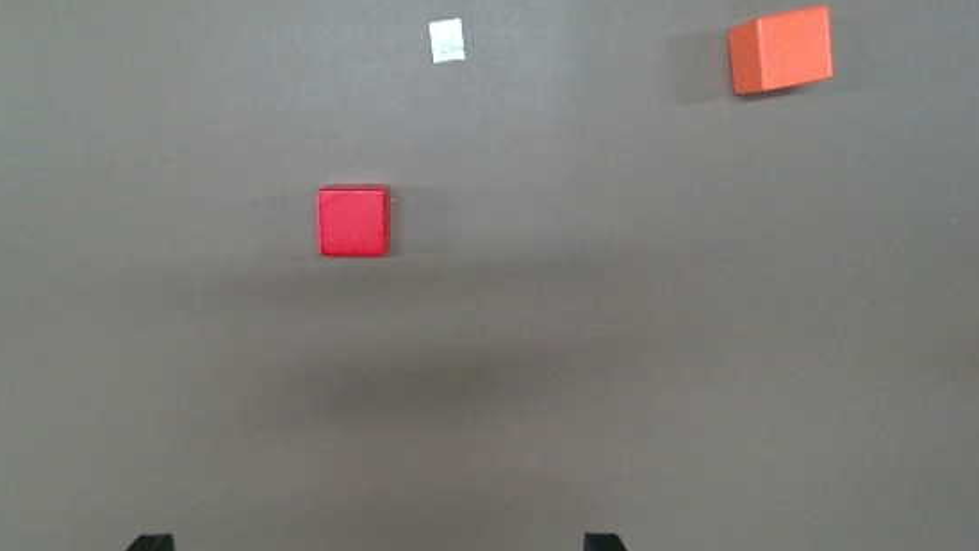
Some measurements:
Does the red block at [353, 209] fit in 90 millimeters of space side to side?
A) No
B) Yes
B
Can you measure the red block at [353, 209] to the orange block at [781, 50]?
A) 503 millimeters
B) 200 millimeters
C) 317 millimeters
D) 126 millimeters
C
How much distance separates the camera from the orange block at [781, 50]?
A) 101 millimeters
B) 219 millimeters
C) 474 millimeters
C
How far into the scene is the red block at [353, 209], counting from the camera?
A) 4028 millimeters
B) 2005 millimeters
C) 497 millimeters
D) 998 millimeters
C
